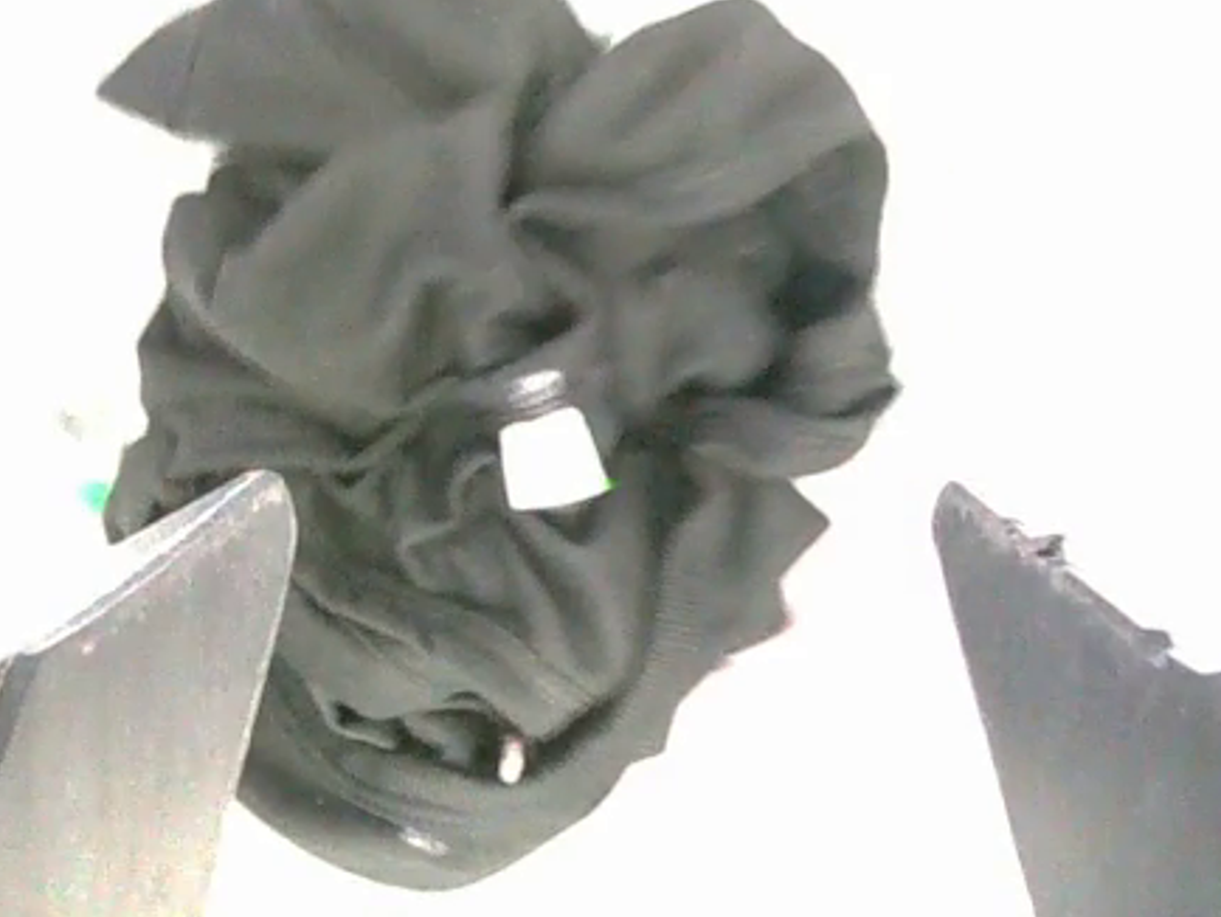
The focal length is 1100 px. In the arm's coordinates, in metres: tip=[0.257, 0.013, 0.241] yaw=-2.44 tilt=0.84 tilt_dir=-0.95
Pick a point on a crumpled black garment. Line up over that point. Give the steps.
Crumpled black garment: at (507, 513)
Where the gripper would land: (587, 427)
Gap right in the image ≈ -0.017 m
Gap up in the image ≈ -0.021 m
Image right, in the arm's axes = (cos(yaw), sin(yaw)) = (cos(-2.44), sin(-2.44)) = (-0.764, -0.645)
Image up, in the arm's axes = (-sin(yaw), cos(yaw)) = (0.645, -0.764)
Move = gap right · image right + gap up · image up = -0.017 · (-0.764, -0.645) + (-0.021) · (0.645, -0.764) = (-0.001, 0.027) m
Goal = tip + move = (0.257, 0.013) + (-0.001, 0.027) = (0.256, 0.040) m
Length of the move = √((-0.001)² + 0.027²) = 0.027 m
Lined up to begin with (within 0.02 m)? 0.027 ≥ 0.02, so no
